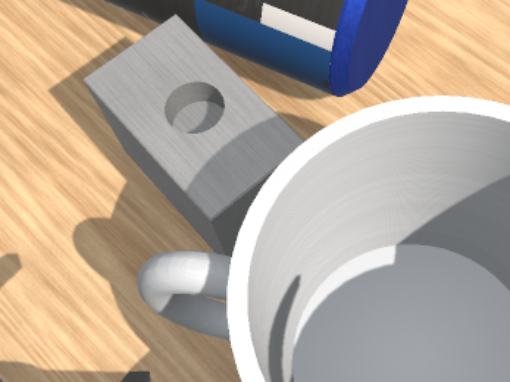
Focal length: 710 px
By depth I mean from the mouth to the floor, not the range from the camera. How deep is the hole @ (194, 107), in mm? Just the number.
11
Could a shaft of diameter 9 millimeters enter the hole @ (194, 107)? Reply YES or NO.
YES
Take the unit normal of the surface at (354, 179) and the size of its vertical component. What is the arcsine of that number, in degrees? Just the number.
2
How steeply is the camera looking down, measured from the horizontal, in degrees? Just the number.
65
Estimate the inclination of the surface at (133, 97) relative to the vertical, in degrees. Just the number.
90
